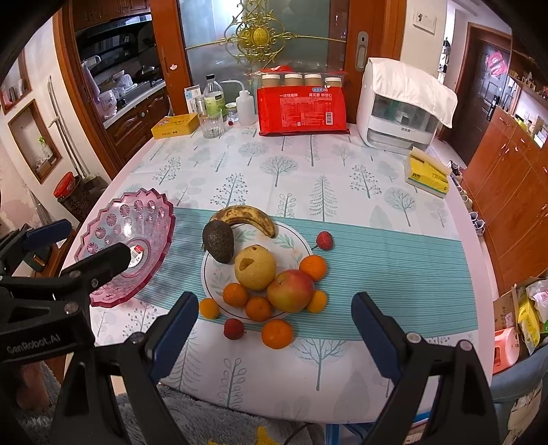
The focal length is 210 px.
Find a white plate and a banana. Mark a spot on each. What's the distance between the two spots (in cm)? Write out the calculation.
White plate: at (288, 248), depth ≈ 39.0 cm
Banana: at (233, 215), depth ≈ 40.4 cm
Gap across the image ≈ 12.4 cm
Depth gap = 40.4 - 39.0 = 1.4 cm
Total distance = √(gap across the image² + depth gap²) = √(12.4² + 1.4²) = 12.5 cm
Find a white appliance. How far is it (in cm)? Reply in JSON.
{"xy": [402, 105], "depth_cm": 43.7}
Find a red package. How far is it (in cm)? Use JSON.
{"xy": [286, 109], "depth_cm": 54.7}
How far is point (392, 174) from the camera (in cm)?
51.2
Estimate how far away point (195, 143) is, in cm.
61.9
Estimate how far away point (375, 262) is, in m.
0.36
